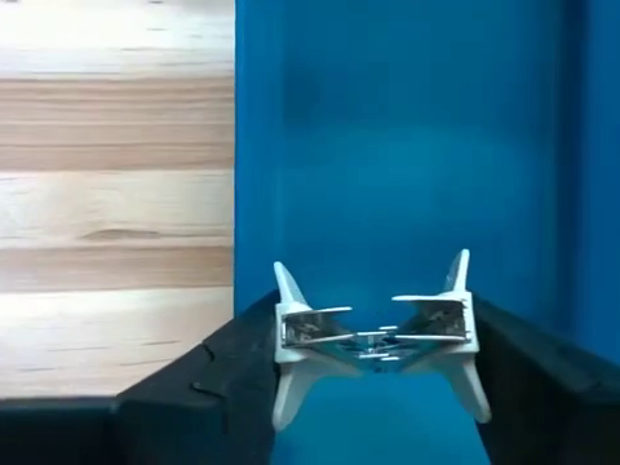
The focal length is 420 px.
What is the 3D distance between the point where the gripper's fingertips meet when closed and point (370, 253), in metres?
0.054

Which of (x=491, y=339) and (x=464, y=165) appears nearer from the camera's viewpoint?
(x=491, y=339)

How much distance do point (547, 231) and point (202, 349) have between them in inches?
5.83

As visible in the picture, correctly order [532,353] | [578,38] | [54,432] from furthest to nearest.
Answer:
1. [578,38]
2. [532,353]
3. [54,432]

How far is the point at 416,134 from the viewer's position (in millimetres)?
160

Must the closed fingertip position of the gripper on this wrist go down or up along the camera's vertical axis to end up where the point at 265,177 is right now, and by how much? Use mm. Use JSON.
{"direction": "up", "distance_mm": 40}

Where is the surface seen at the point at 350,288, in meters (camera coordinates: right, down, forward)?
(0.016, 0.022, 0.161)

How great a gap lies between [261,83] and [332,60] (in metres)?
0.028

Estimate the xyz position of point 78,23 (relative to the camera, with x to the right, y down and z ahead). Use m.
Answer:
(-0.085, -0.077, 0.157)

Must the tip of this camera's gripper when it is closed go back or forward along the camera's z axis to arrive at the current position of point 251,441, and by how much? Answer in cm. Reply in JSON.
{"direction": "back", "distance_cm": 3.6}

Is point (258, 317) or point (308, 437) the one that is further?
point (308, 437)

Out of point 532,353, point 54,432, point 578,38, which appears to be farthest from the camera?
point 578,38

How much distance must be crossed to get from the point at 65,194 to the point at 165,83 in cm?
5.6

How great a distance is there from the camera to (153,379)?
6.3 cm

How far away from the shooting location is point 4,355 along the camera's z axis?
0.161 m

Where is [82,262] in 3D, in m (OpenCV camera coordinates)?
(-0.086, 0.011, 0.161)

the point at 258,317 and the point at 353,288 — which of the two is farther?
the point at 353,288

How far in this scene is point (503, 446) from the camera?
2.99 inches

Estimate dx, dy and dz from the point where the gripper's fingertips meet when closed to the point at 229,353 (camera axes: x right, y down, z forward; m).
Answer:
(-0.030, 0.001, -0.038)

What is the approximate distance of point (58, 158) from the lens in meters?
0.159

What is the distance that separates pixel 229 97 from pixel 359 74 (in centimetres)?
5.1

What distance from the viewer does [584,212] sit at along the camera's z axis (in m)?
0.158

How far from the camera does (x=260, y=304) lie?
0.315 feet

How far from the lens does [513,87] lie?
160mm

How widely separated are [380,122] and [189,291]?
0.099 metres

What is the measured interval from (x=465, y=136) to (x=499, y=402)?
0.369 feet

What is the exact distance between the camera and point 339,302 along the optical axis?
161mm
